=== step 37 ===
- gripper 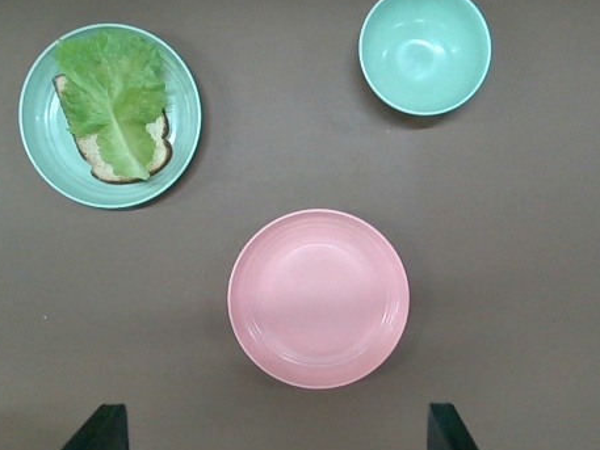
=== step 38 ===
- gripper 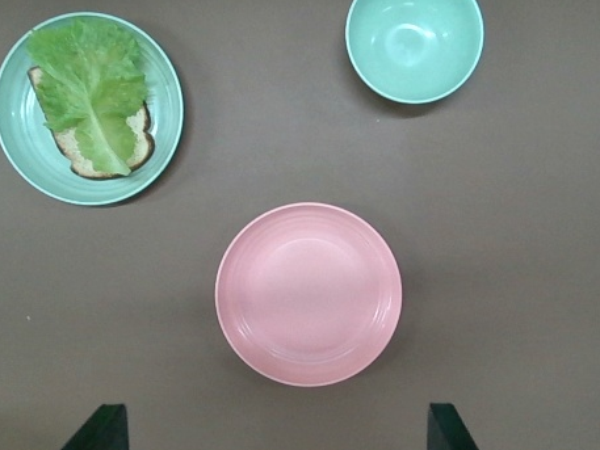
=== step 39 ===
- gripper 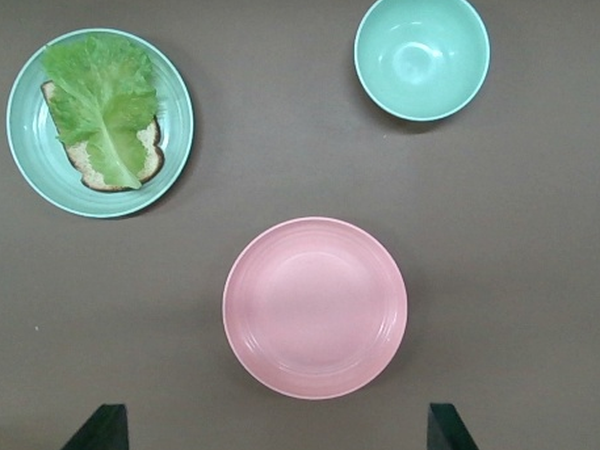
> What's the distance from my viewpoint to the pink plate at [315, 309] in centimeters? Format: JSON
{"estimate_cm": 56.5}
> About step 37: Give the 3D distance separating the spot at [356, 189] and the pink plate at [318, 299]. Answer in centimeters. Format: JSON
{"estimate_cm": 13.1}
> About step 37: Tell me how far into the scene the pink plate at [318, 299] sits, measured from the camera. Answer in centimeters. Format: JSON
{"estimate_cm": 57.6}
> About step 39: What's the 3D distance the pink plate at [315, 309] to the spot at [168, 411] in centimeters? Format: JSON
{"estimate_cm": 20.5}
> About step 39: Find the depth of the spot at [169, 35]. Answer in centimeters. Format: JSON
{"estimate_cm": 55.4}
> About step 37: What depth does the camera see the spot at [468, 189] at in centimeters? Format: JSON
{"estimate_cm": 56.4}
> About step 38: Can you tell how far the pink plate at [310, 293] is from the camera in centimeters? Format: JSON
{"estimate_cm": 56.0}
